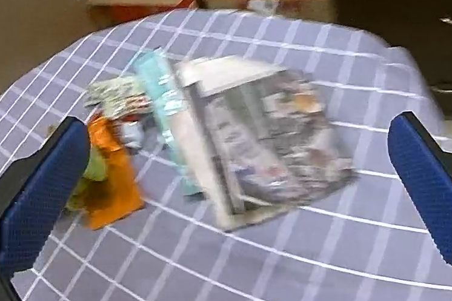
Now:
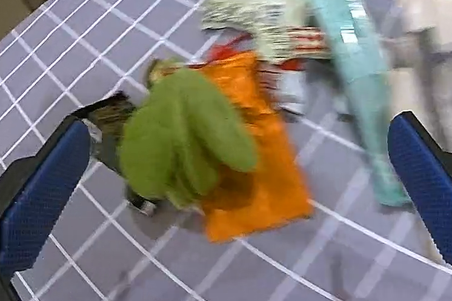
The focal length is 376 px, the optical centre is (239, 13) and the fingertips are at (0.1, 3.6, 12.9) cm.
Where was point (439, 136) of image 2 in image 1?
[212, 149]
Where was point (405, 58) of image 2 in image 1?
[185, 104]
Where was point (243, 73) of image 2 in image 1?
[101, 128]
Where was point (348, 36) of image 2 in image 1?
[159, 96]
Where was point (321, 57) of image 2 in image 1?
[149, 111]
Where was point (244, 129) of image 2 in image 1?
[97, 158]
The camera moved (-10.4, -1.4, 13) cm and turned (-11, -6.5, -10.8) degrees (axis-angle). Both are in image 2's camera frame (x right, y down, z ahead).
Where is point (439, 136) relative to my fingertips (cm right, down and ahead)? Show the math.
Same point in image 1: (212, 149)
Lens distortion: too large to triangulate
Depth ≈ 16.2 cm
Right of the camera ≈ 10.1 cm
Down from the camera ≈ 6.2 cm
From the fingertips = (right, down, depth) − fingertips = (10.1, 6.2, 16.2) − (0.1, 3.6, 12.9) = (10.0, 2.6, 3.3) cm
Would closing now pinch that exact spot? no
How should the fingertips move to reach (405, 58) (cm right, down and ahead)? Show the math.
Same point in image 1: (185, 104)
Lens distortion: too large to triangulate
Depth ≈ 17.9 cm
Right of the camera ≈ 8.5 cm
Down from the camera ≈ 2.3 cm
From the fingertips = (right, down, depth) − fingertips = (8.5, 2.3, 17.9) − (0.1, 3.6, 12.9) = (8.4, -1.3, 5.0) cm
Would closing now pinch that exact spot? no
